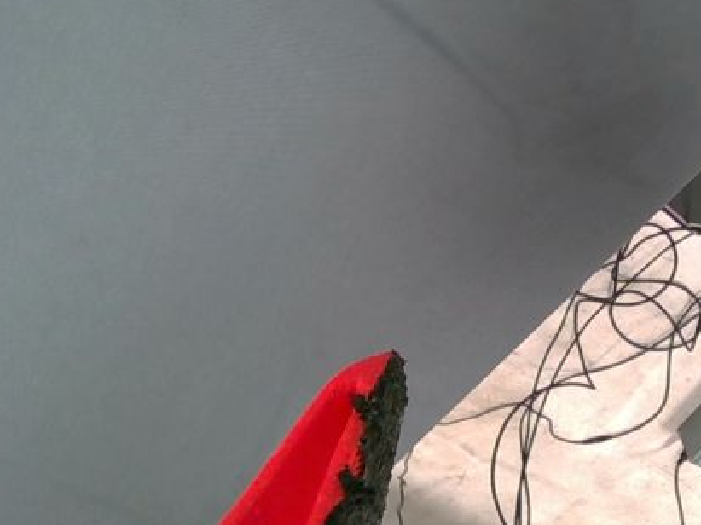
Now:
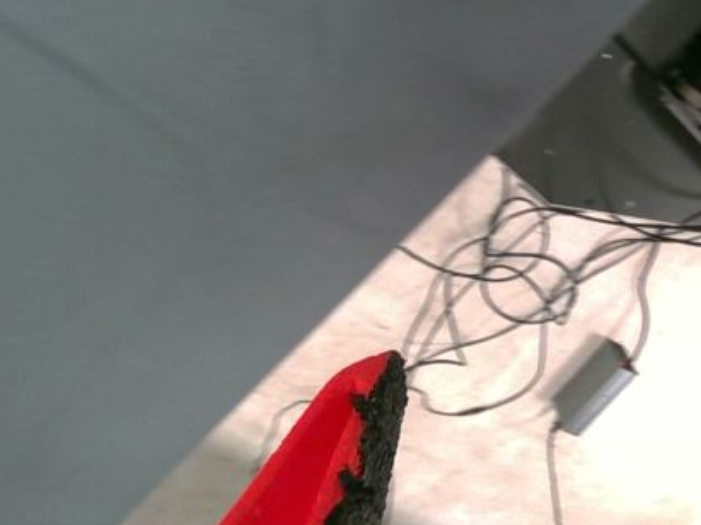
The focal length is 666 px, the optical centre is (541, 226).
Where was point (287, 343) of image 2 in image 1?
[565, 288]
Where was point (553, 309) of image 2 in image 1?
[681, 335]
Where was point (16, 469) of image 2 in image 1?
hidden
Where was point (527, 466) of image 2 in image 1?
[650, 499]
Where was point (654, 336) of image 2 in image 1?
out of view
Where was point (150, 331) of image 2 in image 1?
[457, 273]
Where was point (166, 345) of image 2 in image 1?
[467, 286]
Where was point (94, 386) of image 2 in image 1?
[404, 323]
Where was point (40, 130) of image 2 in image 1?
[404, 92]
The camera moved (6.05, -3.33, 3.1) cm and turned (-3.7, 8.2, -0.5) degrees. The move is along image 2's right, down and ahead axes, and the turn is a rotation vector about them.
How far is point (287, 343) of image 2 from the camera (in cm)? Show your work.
Same point in image 1: (565, 288)
Lens distortion: small
Without the rotation = (565, 288) rotated by (3.7, -8.2, 0.5) degrees = (469, 245)
Shift in x = 469 − 287 = 182 px
Pixels from centre = 469 − 541 = -72 px
Depth = (focal length × move right − pixels from centre × move ahead) ÷ shift = (666 × 6.05 − (-72) × 3.1) ÷ 182 = (4029.3 − (-223.2)) ÷ 182 = 4252.5 ÷ 182 = 23.4 cm
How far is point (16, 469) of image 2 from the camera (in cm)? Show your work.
Same point in image 1: hidden, so can't triangulate
Depth by eye ≈ 23.3 cm
